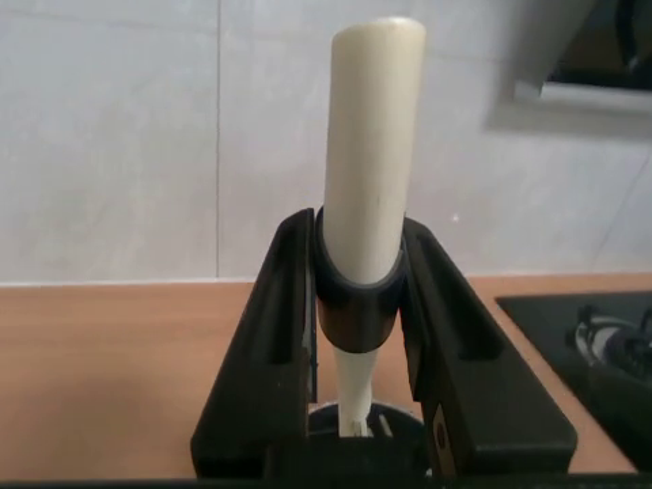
From this vantage point, how far off is the spot at pixel (74, 127)? Give it in inches. Round it.

25 in.

Compute the norm of the vector from the spot at pixel (504, 207) to the spot at pixel (74, 127). Give it in inches. Round it.

28 in.

I'm trying to tell which is farther from the camera, the spot at pixel (10, 118) or the spot at pixel (458, 218).

The spot at pixel (458, 218).

